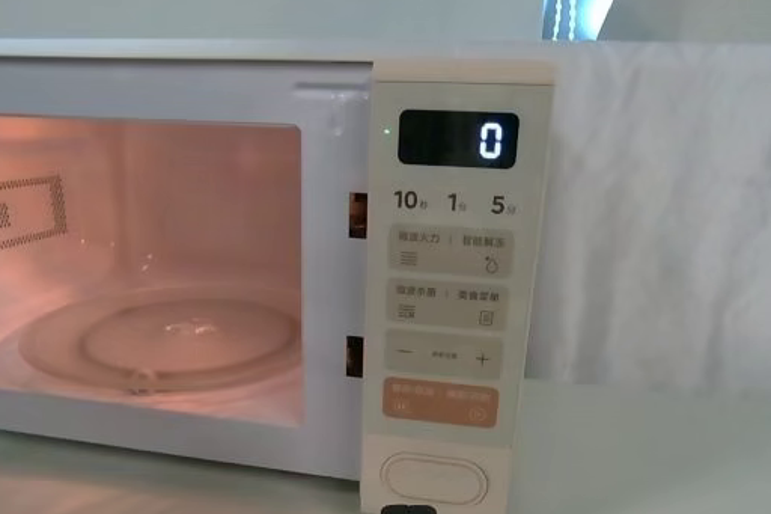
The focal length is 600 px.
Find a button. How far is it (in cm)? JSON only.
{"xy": [455, 481], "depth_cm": 31.8}
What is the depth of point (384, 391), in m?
0.308
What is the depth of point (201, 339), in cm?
46.9
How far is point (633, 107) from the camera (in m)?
0.545
